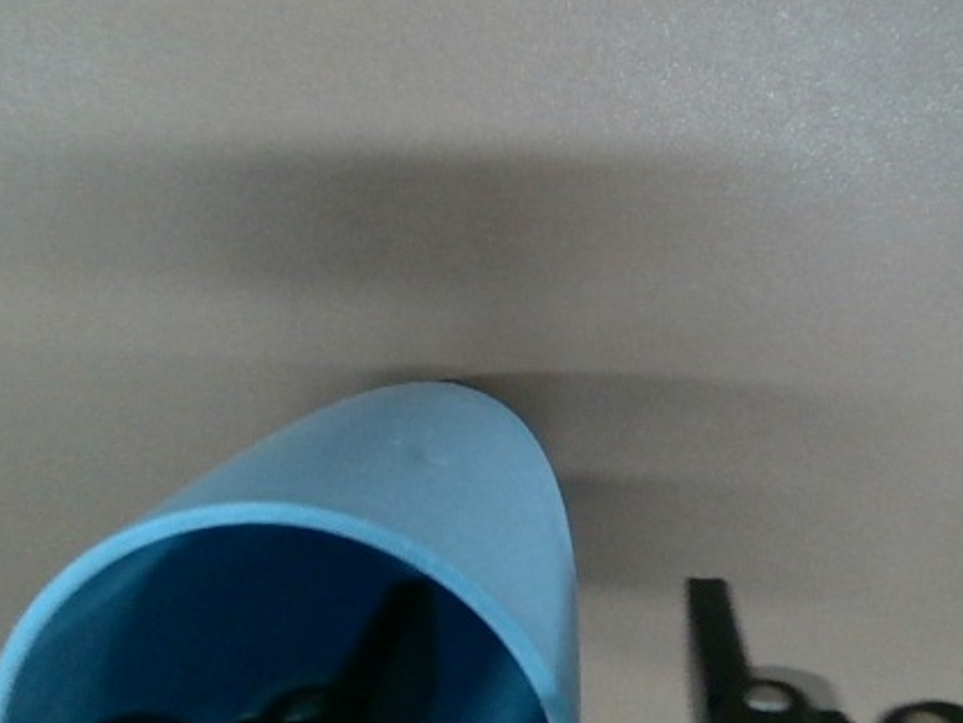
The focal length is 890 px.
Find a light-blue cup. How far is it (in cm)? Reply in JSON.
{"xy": [236, 596], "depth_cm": 17.1}
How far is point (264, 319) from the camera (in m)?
0.20
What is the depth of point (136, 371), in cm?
20.7
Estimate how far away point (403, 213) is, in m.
0.20
